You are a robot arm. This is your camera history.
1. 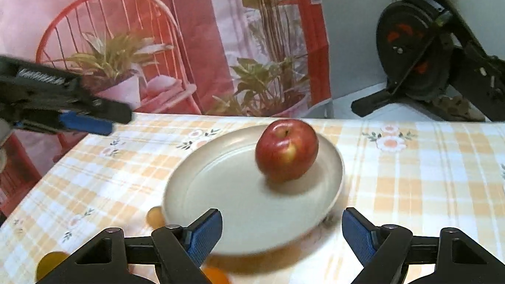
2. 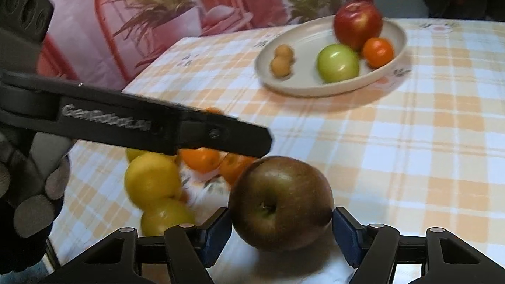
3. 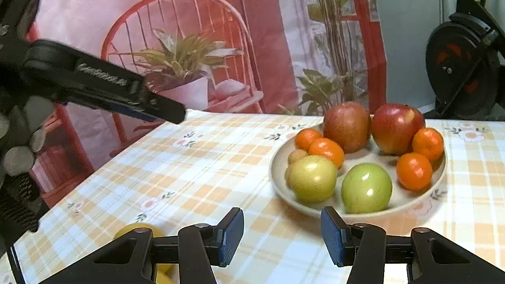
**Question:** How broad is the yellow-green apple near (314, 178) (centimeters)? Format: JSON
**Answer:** {"value_cm": 4.5}

